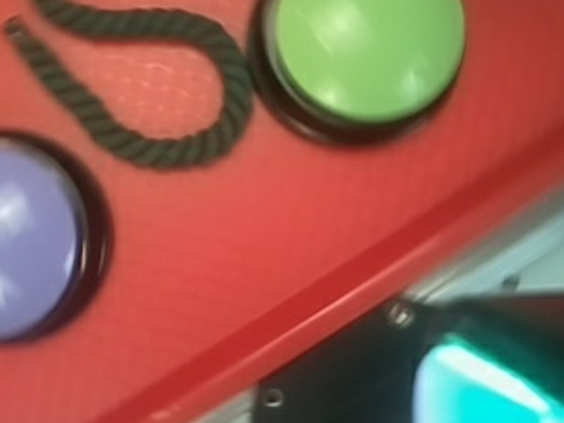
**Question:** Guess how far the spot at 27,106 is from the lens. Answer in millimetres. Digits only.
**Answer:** 252

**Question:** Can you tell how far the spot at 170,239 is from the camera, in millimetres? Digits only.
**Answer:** 258

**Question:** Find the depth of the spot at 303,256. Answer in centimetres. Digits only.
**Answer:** 26.4

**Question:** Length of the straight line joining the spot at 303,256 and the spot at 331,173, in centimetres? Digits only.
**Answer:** 3.7

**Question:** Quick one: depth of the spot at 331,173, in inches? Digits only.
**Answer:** 10.5

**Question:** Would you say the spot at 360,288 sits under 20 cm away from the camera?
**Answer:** no

